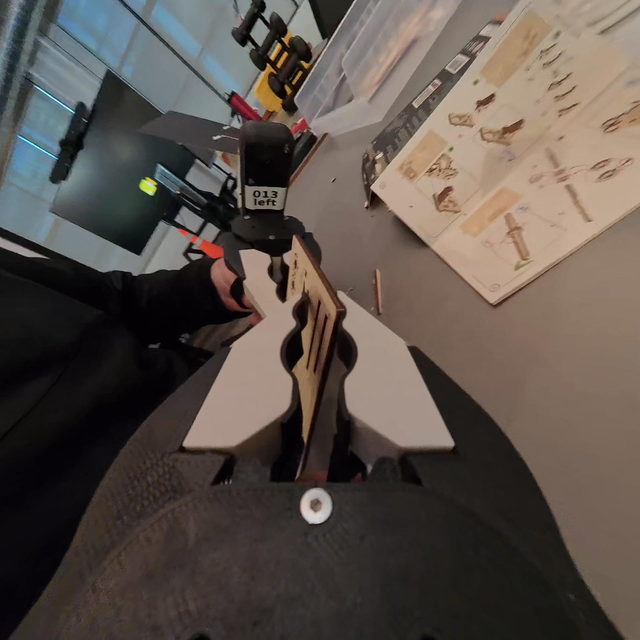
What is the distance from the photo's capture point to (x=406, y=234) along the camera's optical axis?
0.916 ft

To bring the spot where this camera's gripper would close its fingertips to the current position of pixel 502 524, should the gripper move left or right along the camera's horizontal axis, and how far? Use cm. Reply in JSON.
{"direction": "right", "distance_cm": 3.4}

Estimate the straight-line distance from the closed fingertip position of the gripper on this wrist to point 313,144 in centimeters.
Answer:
65.8

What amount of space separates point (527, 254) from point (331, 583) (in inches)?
8.36

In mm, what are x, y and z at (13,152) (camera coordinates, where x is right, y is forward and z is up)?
(-4007, 3510, 2186)

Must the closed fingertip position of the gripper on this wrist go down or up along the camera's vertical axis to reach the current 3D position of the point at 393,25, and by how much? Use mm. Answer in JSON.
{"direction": "up", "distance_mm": 407}

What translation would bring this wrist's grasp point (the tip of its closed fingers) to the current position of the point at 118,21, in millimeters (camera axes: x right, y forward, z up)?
(-2485, 3152, 3663)

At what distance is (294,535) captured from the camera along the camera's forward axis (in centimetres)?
4.6

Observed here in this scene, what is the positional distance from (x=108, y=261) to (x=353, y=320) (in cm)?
524.8

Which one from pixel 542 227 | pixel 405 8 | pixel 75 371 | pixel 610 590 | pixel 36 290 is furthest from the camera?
pixel 405 8

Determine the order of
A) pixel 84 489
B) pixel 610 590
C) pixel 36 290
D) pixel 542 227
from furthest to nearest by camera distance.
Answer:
pixel 36 290, pixel 84 489, pixel 542 227, pixel 610 590

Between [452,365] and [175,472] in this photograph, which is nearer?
[175,472]

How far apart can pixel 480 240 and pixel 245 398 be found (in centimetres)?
21.5

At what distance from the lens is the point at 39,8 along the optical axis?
2787mm

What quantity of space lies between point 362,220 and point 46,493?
391 millimetres

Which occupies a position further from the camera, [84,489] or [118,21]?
[118,21]

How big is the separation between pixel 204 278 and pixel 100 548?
33.4 cm

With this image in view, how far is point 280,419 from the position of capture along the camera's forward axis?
69 millimetres

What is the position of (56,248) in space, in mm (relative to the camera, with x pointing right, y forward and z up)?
(-3887, 3956, 1053)

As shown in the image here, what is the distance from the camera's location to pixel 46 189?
377.2 centimetres

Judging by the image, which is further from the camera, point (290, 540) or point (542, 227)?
point (542, 227)

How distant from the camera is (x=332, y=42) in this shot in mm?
527

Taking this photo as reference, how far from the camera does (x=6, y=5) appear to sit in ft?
8.547

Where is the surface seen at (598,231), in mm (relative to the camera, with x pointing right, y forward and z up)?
(161, 156, 51)

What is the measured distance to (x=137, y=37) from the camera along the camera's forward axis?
3.422m

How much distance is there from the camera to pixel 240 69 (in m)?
3.885

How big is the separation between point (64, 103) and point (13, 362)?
5220mm
